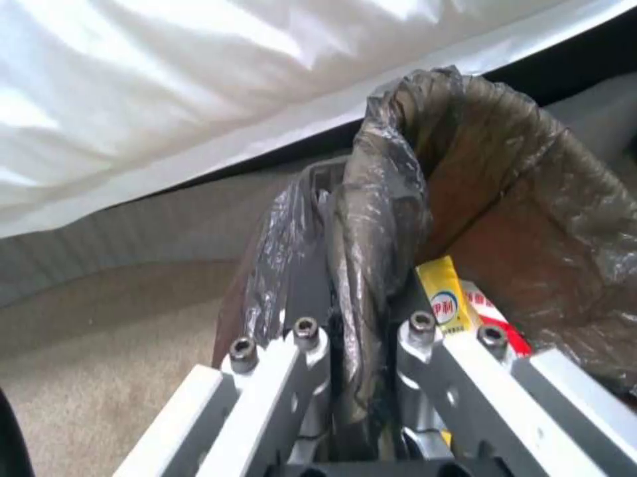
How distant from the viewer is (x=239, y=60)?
263 millimetres

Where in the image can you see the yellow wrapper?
(445, 296)

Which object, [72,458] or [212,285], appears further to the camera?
[212,285]

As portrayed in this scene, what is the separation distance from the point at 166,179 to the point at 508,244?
0.313 m

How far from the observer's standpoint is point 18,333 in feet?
2.015

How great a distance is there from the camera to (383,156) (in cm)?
14.1

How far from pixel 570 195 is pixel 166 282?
0.656 meters

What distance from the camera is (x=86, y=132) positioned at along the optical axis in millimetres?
278

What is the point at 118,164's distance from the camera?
0.996 feet

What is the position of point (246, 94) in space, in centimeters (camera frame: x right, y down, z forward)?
(-6.2, -9.6, 28.1)

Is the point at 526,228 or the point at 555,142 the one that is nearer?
the point at 555,142

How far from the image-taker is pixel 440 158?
191 mm

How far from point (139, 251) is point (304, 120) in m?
0.418

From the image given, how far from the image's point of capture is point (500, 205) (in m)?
0.223

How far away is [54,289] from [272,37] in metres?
0.680

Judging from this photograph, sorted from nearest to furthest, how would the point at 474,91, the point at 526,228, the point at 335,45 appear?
1. the point at 474,91
2. the point at 526,228
3. the point at 335,45

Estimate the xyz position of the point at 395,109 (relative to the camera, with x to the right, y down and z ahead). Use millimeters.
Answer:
(39, -49, 161)

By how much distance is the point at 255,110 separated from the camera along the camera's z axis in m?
0.292

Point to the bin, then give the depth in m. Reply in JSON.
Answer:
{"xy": [517, 173], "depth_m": 0.208}
